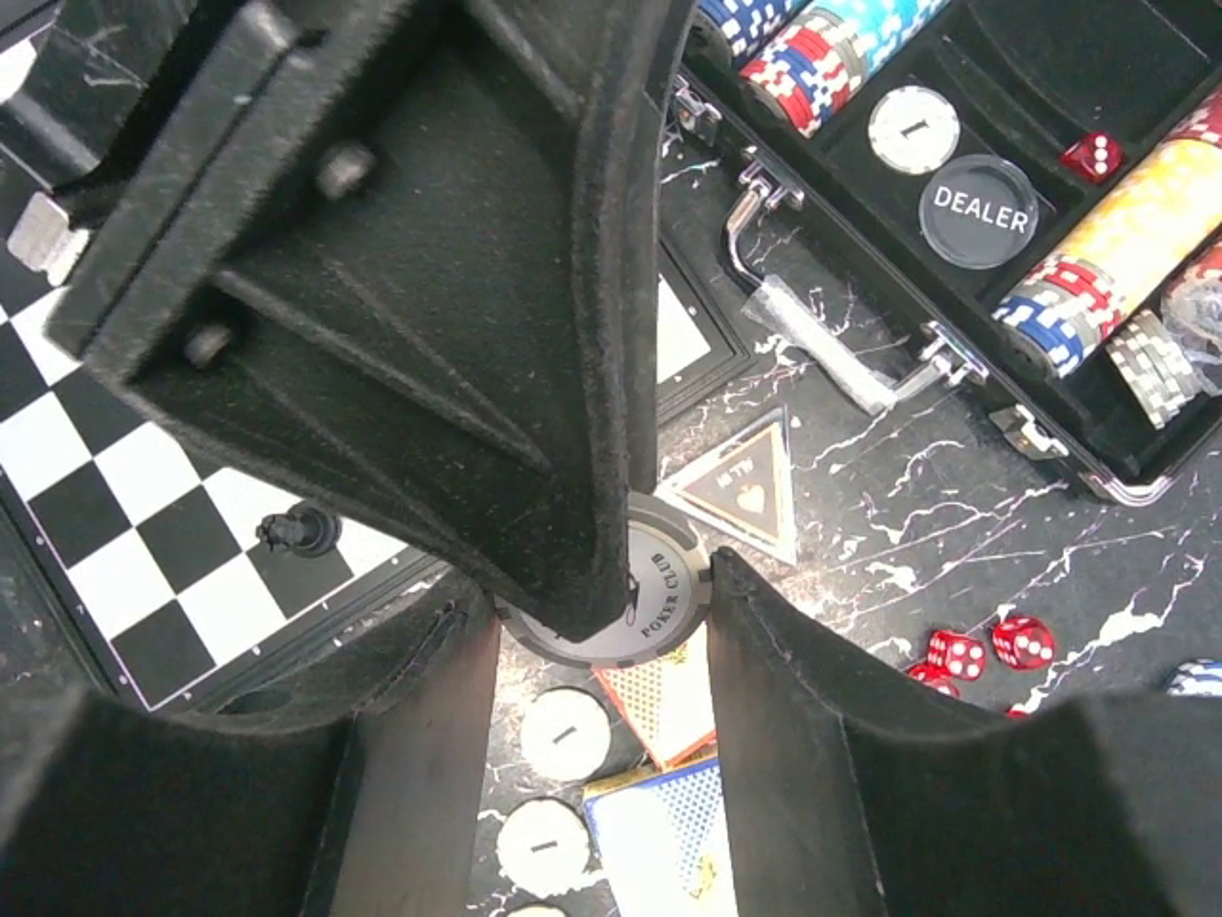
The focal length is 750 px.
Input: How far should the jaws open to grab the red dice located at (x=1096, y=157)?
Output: around 0.8 inches
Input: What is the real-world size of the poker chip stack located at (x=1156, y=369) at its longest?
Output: around 1.5 inches
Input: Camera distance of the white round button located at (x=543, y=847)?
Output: around 12.8 inches
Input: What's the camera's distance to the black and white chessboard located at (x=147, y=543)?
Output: around 12.6 inches
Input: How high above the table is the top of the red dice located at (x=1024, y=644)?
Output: around 0.8 inches
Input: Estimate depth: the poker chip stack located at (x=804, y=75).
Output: around 11.6 inches
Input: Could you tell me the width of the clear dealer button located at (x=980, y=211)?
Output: around 2.0 inches
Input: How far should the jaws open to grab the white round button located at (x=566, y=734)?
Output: around 1.5 inches
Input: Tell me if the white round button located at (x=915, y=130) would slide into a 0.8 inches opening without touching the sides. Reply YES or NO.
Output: NO
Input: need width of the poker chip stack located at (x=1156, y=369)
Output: around 1.0 inches
